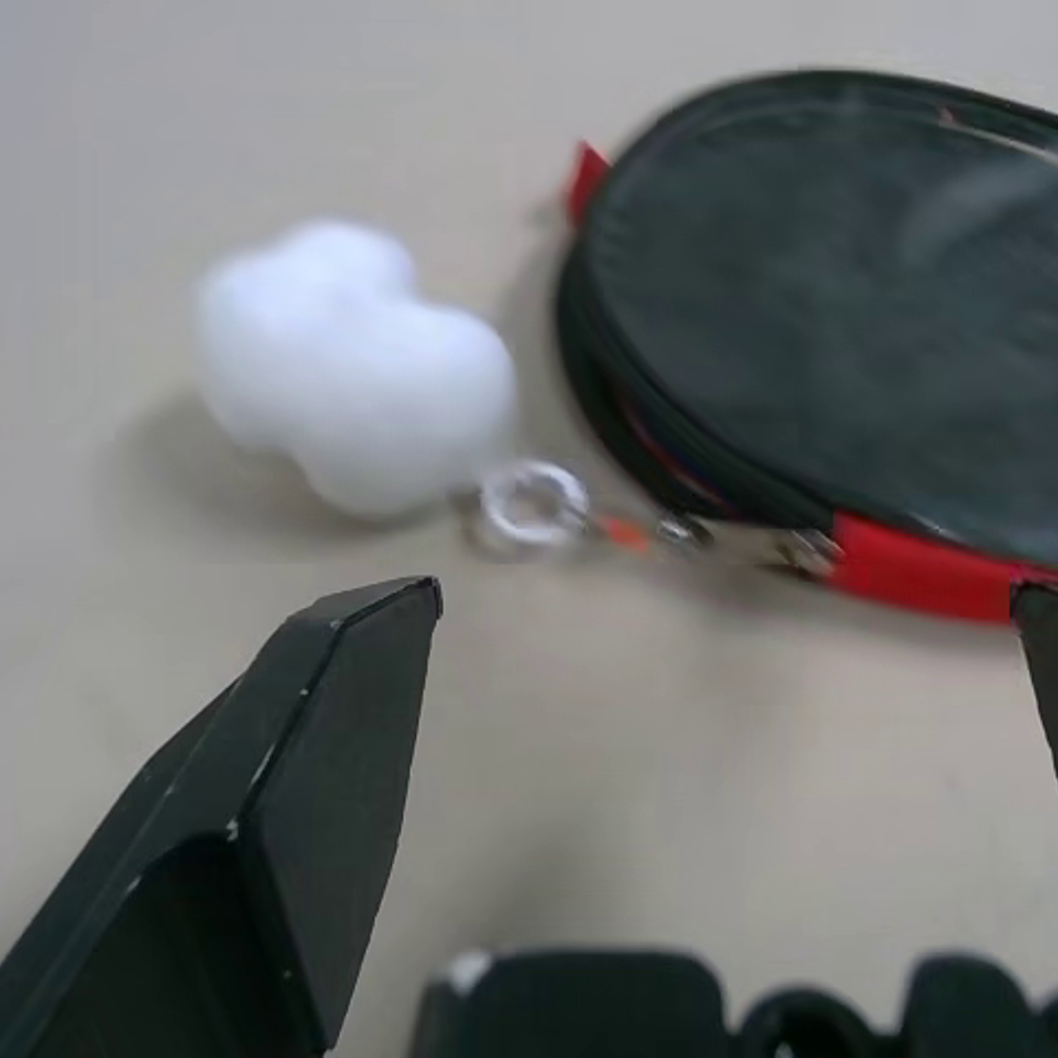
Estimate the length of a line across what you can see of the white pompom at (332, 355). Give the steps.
Physical size ≈ 6.3 cm
Opposite edges: (229, 260), (468, 481)
Apparent size = √((468 - 229)² + (481 - 260)²) = 326 px
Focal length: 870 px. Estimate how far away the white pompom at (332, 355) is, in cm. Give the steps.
Distance from the camera = focal length × physical size / apparent size = 870 × 6.3 / 326 = 16.8 cm
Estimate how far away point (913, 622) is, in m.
0.185
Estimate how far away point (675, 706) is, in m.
0.166
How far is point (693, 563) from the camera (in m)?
0.188
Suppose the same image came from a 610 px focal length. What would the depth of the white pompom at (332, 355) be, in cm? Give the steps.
Distance from the camera = focal length × physical size / apparent size = 610 × 6.3 / 326 = 11.8 cm
